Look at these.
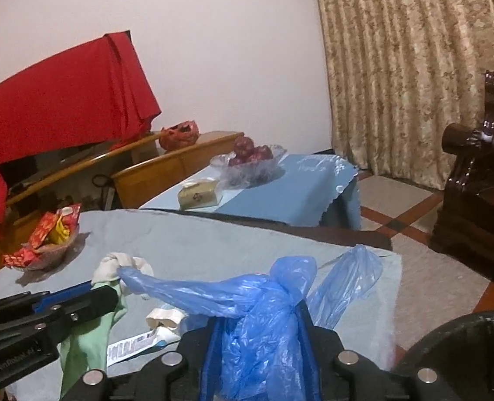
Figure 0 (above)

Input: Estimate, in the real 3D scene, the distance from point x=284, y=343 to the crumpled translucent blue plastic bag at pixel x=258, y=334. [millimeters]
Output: Going straight from point x=284, y=343 to the crumpled translucent blue plastic bag at pixel x=258, y=334 covers 12mm.
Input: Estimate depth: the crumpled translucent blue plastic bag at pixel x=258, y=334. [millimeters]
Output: The picture puts the crumpled translucent blue plastic bag at pixel x=258, y=334 at a depth of 105mm.
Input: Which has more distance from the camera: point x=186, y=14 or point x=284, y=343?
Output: Ranking point x=284, y=343 and point x=186, y=14 by depth, the farther comes out as point x=186, y=14.
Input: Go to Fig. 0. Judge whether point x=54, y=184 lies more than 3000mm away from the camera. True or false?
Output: False.
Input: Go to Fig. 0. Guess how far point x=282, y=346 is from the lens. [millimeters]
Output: Point x=282, y=346 is at a depth of 99mm.
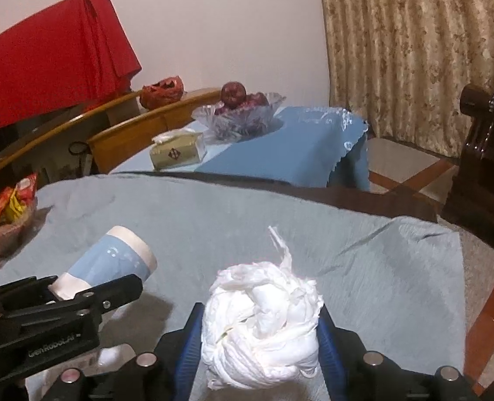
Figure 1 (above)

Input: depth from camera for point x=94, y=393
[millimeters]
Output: From the lens, point x=94, y=393 is about 56mm away.
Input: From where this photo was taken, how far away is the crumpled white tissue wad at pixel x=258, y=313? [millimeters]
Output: Along the camera's viewing axis, the crumpled white tissue wad at pixel x=258, y=313 is 97mm out.
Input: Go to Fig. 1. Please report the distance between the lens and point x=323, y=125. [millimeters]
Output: In camera coordinates, point x=323, y=125 has a depth of 710mm.
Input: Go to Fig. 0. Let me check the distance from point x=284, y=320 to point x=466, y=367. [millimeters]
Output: As the crow flies, point x=284, y=320 to point x=466, y=367 is 320mm.
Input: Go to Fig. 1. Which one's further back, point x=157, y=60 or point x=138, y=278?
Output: Between point x=157, y=60 and point x=138, y=278, the more distant from the lens is point x=157, y=60.
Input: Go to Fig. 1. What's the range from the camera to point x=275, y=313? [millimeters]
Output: The estimated depth of point x=275, y=313 from the camera is 94mm.
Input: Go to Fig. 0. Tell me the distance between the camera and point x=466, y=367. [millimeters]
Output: The distance from the camera to point x=466, y=367 is 203mm.
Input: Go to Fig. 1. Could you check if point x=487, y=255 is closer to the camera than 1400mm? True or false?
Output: True.
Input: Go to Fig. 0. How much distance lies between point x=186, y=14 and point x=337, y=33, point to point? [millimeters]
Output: Straight-line distance, point x=186, y=14 to point x=337, y=33: 1365mm.
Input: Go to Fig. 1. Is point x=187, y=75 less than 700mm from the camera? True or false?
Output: False.
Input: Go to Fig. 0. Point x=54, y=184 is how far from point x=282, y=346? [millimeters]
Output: Point x=282, y=346 and point x=54, y=184 sit about 1911mm from each other.
